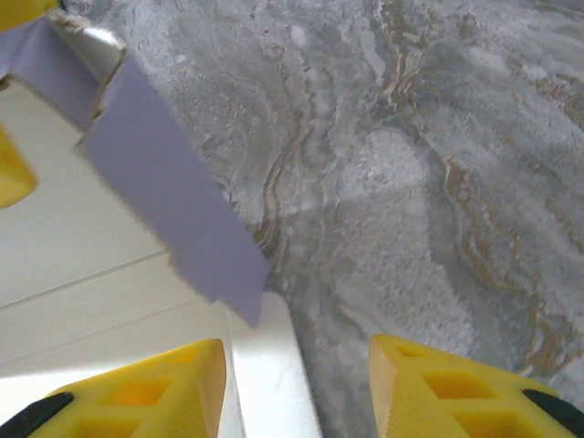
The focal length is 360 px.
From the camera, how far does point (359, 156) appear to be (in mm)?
237

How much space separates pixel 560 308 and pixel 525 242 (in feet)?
0.119

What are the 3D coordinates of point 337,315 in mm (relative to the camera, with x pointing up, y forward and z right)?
(-51, 189, 23)

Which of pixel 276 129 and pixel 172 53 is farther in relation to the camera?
pixel 172 53

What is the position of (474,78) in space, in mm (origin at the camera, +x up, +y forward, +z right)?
(100, 250, 128)

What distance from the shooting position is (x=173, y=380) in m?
0.070

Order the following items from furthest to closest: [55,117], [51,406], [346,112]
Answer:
[346,112] → [55,117] → [51,406]

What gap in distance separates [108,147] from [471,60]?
26.4 centimetres

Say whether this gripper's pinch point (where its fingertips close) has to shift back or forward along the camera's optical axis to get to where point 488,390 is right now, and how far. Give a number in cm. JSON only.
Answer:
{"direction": "back", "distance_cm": 2.9}

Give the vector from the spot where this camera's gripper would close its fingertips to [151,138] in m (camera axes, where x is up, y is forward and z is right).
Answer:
(0.059, 0.010, -0.042)

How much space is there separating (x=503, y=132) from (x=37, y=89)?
0.240 meters

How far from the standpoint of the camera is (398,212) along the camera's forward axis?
211 millimetres

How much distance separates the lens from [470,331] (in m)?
0.172

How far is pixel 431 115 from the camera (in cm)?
24.1

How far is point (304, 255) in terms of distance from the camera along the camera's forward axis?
0.210 metres

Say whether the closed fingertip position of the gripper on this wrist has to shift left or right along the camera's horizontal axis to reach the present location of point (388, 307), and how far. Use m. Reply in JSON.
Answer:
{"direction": "right", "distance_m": 0.048}

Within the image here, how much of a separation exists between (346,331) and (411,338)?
0.032 meters

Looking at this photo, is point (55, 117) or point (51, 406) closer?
point (51, 406)

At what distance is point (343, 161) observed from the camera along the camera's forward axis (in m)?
0.238

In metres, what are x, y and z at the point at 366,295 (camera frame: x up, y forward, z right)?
(-0.041, 0.191, 0.039)

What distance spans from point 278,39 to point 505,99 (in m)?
0.193

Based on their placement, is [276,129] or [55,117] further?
[276,129]

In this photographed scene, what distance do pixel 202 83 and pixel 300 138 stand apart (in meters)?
0.119

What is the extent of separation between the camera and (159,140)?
0.107 metres

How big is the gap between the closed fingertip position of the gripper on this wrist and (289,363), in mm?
96

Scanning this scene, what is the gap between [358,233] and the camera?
21.0cm

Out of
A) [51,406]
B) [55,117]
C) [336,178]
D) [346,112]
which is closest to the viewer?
[51,406]
